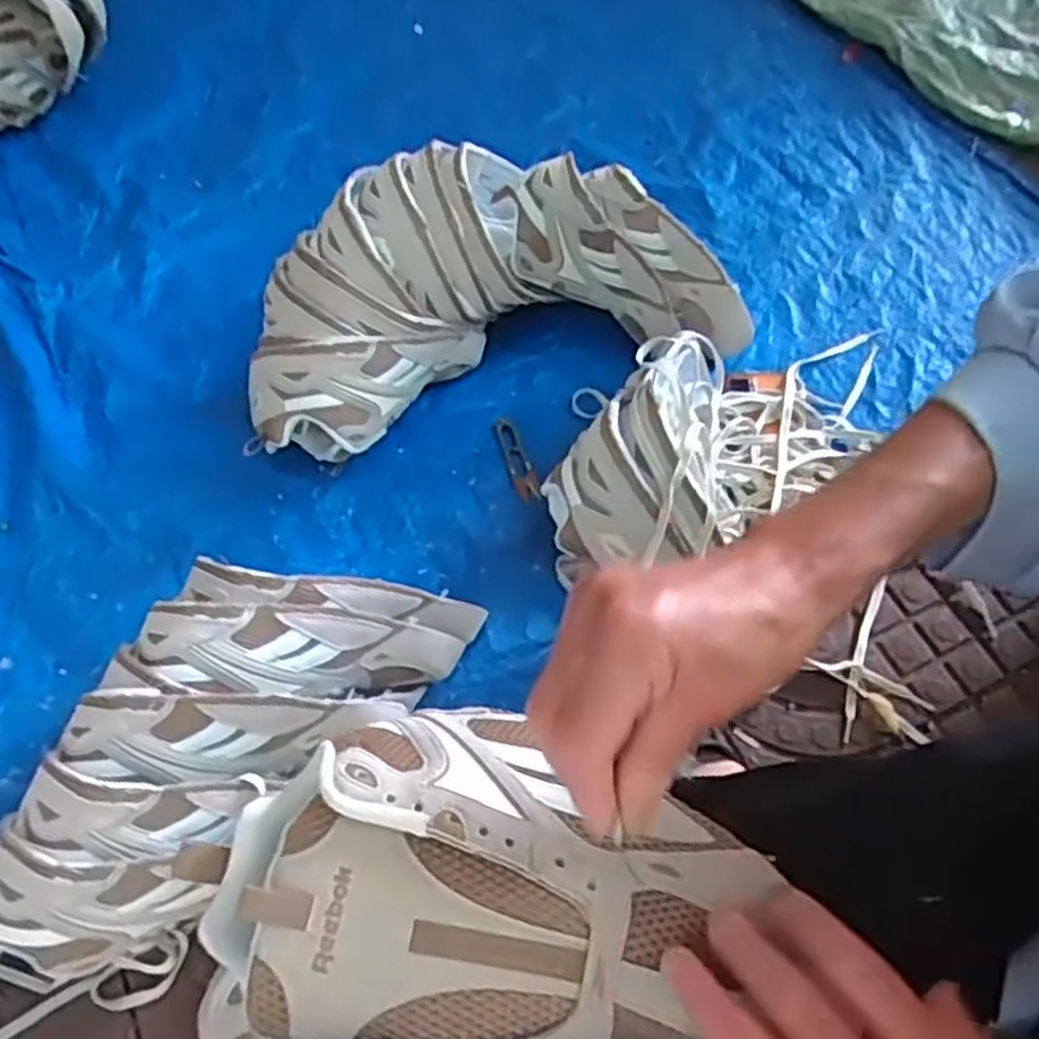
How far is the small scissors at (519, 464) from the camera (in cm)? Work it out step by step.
Opposite edges: (497, 420), (532, 498)
True size across the view ~ 8.6 cm
Size in pixels = sqrt((532 - 497)**2 + (498 - 420)**2) = 85 px
Focal length ~ 850 px
Distance = focal length * true size / size in pixels = 850 * 8.6 / 85 = 86.0 cm
